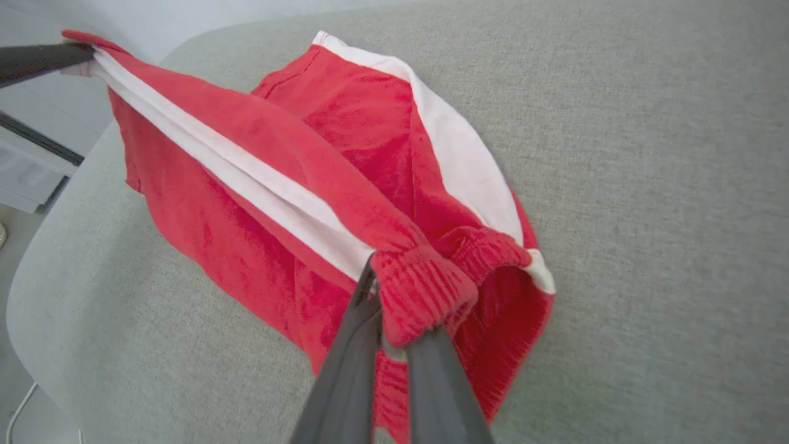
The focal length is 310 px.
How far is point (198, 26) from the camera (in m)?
0.66
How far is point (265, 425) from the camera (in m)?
0.16
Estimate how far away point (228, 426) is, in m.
0.17
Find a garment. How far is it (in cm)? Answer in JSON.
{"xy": [324, 170], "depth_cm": 12.2}
